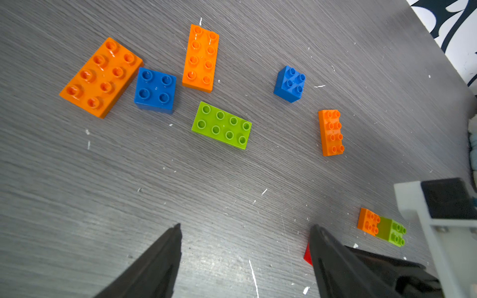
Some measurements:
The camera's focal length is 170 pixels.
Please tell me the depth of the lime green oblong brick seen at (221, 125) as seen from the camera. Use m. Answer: 0.185
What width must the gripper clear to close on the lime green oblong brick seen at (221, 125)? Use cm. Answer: 3.1
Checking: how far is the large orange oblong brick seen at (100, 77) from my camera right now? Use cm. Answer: 14.5
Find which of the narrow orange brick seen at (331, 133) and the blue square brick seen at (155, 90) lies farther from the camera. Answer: narrow orange brick
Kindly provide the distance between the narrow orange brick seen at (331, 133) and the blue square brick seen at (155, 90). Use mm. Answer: 233
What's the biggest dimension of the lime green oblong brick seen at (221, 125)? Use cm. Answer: 6.3
